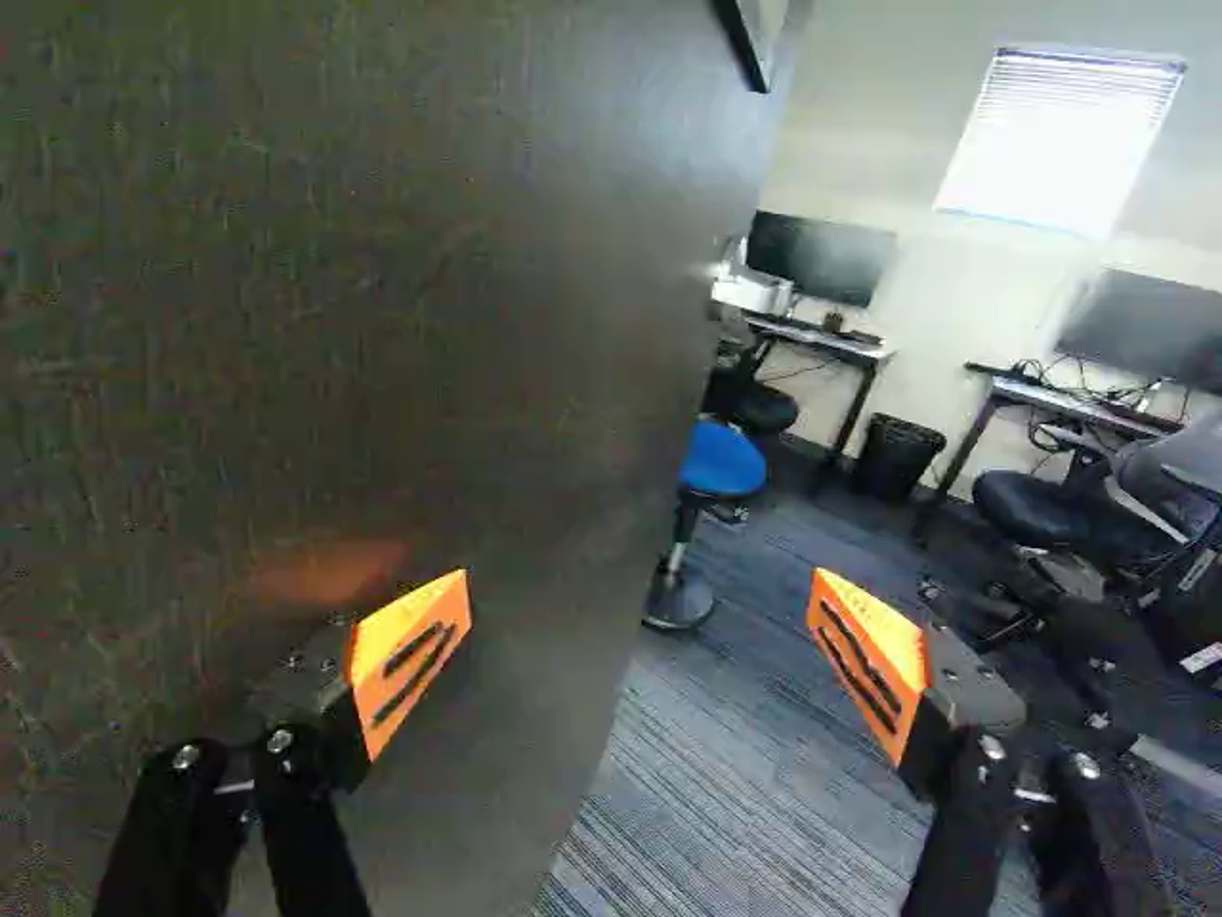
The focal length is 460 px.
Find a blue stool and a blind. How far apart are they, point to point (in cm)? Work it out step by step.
Blue stool: pixel (724, 465), depth: about 114.5 cm
Blind: pixel (1060, 140), depth: about 184.3 cm
Offset in the image plane: about 211.7 cm
Depth offset = 184.3 - 114.5 = 69.8 cm
Total distance = sqrt(offset in the image plane^2 + depth offset^2) = sqrt(211.7^2 + 69.8^2) = 222.9 cm
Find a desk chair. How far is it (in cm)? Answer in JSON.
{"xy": [1032, 512], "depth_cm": 129.7}
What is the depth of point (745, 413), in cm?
172.4
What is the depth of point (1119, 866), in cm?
7.6
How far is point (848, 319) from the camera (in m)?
2.539
